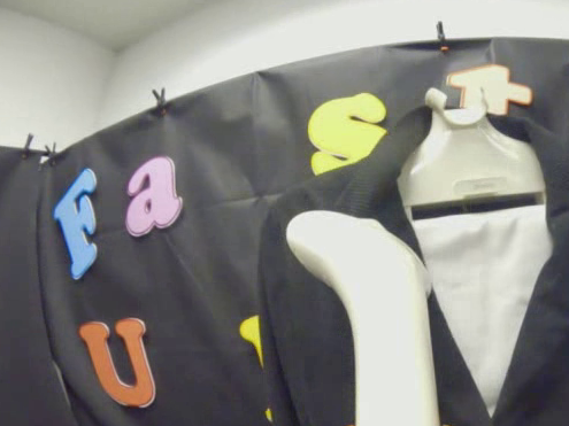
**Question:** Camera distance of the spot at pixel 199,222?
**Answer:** Depth: 35.9 in.

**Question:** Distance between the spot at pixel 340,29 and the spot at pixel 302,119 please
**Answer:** It comes to 14.4 in.

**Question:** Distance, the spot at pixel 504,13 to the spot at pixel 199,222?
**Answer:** About 41.2 in.

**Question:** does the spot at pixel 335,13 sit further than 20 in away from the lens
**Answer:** Yes

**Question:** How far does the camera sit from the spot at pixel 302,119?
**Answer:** The depth is 34.4 in.

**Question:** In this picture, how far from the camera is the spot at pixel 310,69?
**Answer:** The camera is 35.7 in from the spot at pixel 310,69.

